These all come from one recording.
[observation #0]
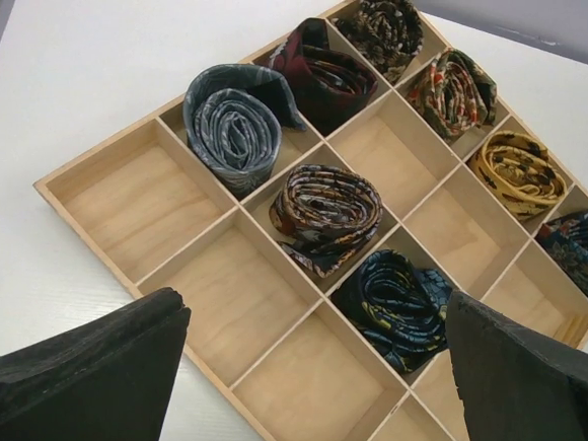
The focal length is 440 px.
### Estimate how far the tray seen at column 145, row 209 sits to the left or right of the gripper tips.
The left/right displacement of the tray seen at column 145, row 209 relative to the tool tip is 6.4 inches left.

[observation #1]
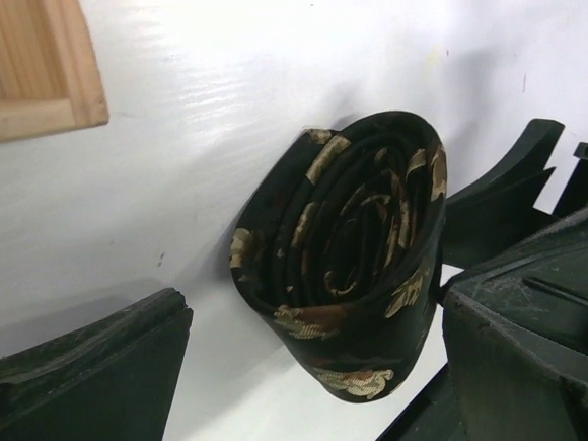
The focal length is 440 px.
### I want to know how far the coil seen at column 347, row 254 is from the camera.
Relative to the camera, the coil seen at column 347, row 254 sits at a depth of 7.5 inches.

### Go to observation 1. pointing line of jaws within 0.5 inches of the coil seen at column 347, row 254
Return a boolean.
false

